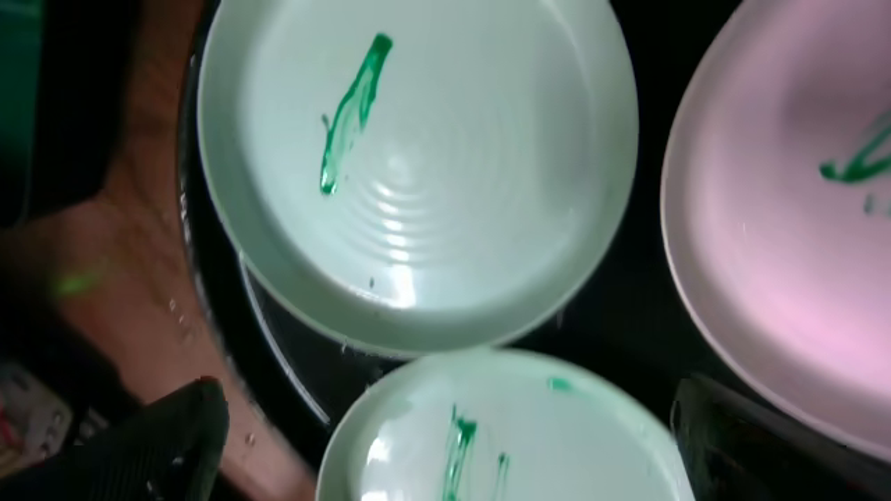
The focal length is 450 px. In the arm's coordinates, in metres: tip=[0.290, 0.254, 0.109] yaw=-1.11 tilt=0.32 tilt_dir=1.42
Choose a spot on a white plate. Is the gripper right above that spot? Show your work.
White plate: pixel (787, 221)
Spot straight below the gripper: (509, 268)
Offset right in the picture ≈ 0.102 m
Offset up in the picture ≈ 0.026 m
Picture right, in the arm's axes = (cos(yaw), sin(yaw)) = (cos(-1.11), sin(-1.11)) = (0.445, -0.896)
Picture up, in the arm's axes = (-sin(yaw), cos(yaw)) = (0.896, 0.445)
Move = offset right · picture right + offset up · picture up = 0.102 · (0.445, -0.896) + 0.026 · (0.896, 0.445) = (0.069, -0.080) m
Target = tip + move = (0.290, 0.254) + (0.069, -0.080) = (0.359, 0.174) m
Distance to move = √(0.069² + (-0.080)²) = 0.106 m
Lined up (within 0.02 m)? 0.106 ≥ 0.02, so no
